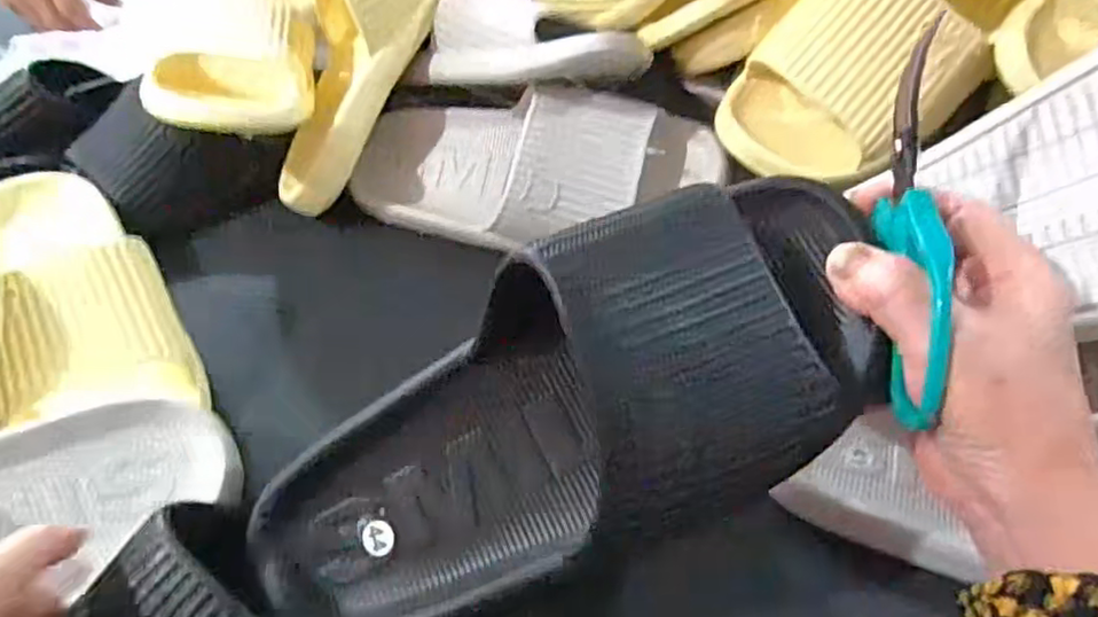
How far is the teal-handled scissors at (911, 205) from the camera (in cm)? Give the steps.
Edges: (919, 36), (930, 429)
True size parallel to the image plane: about 14.5 cm
Apparent size = sqrt((930 - 919)^2 + (429 - 36)^2) = 393 px
Focal length: about 740 px
Depth = focal length * true size / apparent size = 740 * 14.5 / 393 = 27.3 cm
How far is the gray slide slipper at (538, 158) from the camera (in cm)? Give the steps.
Edges: (353, 198), (714, 134)
True size parallel to the image plane: about 24.0 cm
Apparent size = sqrt((714 - 353)^2 + (198 - 134)^2) = 367 px
Depth = focal length * true size / apparent size = 740 * 24.0 / 367 = 48.4 cm
